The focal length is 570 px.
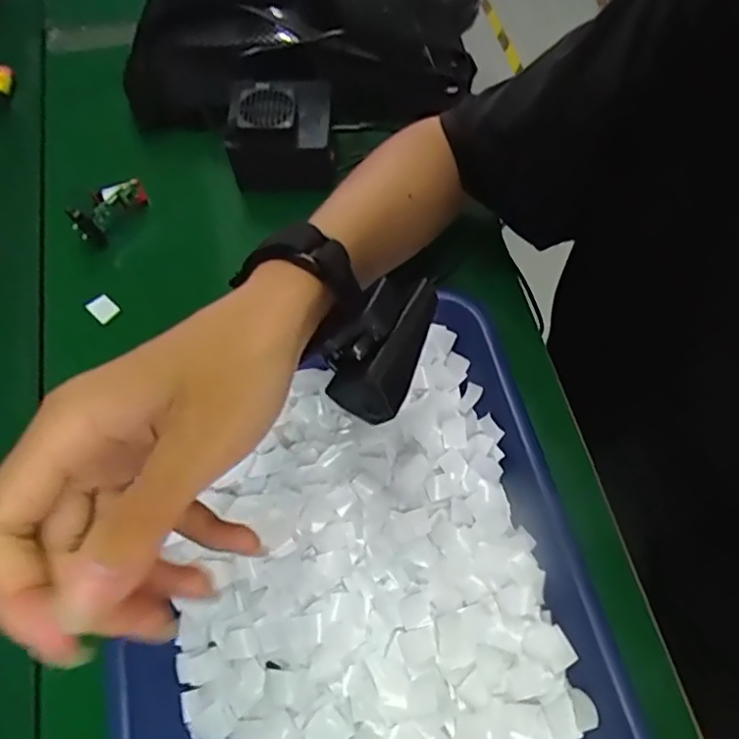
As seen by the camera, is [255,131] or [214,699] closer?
[214,699]

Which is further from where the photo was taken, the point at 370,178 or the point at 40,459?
the point at 370,178

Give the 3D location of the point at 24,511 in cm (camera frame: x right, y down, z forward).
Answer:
(-10.4, 4.3, 18.0)

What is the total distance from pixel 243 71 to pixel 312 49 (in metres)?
0.054

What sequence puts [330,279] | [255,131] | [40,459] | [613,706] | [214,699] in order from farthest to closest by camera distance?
[255,131]
[214,699]
[613,706]
[330,279]
[40,459]

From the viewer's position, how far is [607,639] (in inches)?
11.57

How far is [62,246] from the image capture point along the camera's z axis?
0.664 metres

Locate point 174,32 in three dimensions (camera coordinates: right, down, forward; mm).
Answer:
(-152, -264, 467)

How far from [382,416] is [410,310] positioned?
0.051 metres

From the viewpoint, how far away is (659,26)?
0.250 m

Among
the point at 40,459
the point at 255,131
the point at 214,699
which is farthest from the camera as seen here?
the point at 255,131

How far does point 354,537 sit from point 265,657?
0.258 ft

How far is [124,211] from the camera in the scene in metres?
0.445

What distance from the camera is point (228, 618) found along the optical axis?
31.9 cm

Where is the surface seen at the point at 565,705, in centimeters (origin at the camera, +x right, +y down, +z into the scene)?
(10.3, 17.6, 28.6)

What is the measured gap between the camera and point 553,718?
28.5 centimetres

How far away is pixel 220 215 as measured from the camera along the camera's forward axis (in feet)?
2.060

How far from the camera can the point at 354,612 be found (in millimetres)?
313

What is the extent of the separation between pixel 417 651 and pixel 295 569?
81 millimetres

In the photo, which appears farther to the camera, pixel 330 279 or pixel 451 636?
pixel 451 636

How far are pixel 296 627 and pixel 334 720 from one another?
5.0 centimetres

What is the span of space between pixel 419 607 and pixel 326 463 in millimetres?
99

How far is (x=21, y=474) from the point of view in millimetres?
177
